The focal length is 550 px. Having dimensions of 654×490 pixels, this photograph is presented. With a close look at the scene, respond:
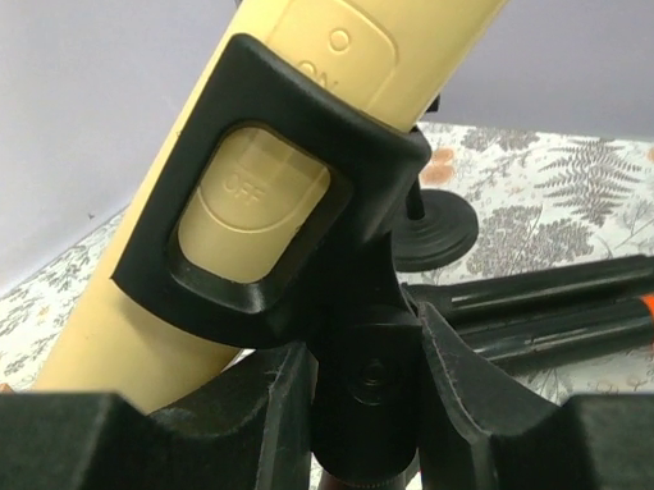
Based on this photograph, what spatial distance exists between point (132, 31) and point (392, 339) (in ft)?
2.362

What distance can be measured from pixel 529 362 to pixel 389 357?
28.4cm

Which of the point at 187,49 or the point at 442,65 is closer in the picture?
the point at 442,65

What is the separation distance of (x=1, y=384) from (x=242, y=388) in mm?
480

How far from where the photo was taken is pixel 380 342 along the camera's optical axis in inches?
4.01

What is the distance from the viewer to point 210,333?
0.299 feet

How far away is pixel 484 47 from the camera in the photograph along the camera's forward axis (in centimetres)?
67.9

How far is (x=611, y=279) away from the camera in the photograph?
38.2 centimetres

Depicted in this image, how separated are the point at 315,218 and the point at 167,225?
22 millimetres

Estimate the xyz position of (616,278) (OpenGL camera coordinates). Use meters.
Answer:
(0.210, -0.024, -0.382)

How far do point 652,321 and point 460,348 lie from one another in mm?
307

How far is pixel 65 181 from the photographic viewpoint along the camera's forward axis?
68.2cm

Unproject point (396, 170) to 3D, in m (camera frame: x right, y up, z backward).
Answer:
(0.010, 0.011, -0.079)

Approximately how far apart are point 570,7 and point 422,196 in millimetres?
290

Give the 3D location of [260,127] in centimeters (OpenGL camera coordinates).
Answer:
(-0.9, 1.6, -7.7)

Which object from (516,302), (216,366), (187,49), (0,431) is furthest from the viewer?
(187,49)

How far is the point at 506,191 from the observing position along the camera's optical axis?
546 mm

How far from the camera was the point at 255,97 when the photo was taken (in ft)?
0.247

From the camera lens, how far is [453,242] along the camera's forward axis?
1.588 feet

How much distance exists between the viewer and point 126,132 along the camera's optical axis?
732 millimetres

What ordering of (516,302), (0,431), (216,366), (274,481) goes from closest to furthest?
1. (0,431)
2. (274,481)
3. (216,366)
4. (516,302)

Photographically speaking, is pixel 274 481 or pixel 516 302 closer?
pixel 274 481
